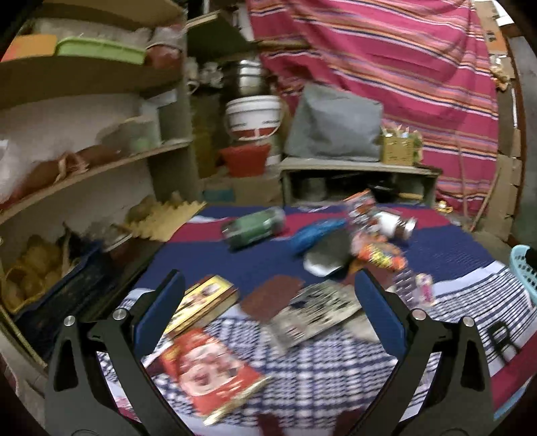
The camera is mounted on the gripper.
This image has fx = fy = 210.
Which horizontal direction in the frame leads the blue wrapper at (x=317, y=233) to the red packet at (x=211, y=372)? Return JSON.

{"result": "left"}

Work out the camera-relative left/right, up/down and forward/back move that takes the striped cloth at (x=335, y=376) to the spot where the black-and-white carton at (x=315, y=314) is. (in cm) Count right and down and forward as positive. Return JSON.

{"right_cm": -1, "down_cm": -5, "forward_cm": 6}

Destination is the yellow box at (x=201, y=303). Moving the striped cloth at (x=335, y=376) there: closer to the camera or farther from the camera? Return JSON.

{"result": "farther"}

